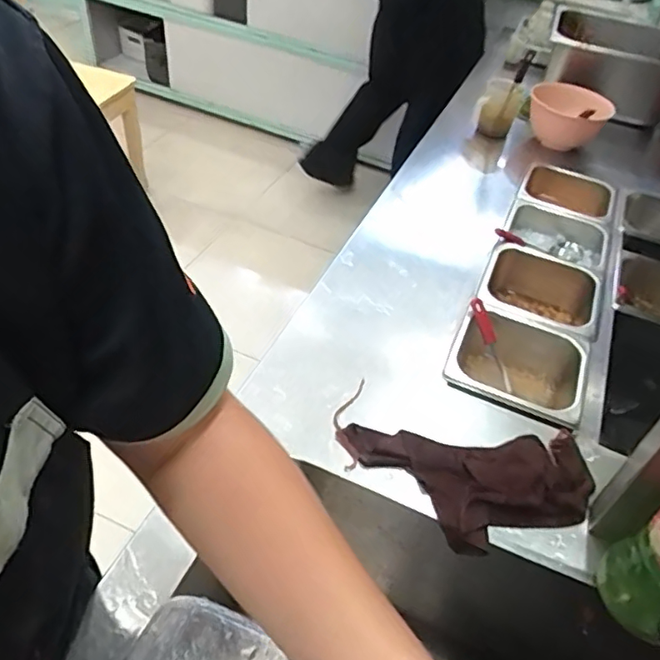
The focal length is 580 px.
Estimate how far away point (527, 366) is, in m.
0.732
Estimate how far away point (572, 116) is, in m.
1.106
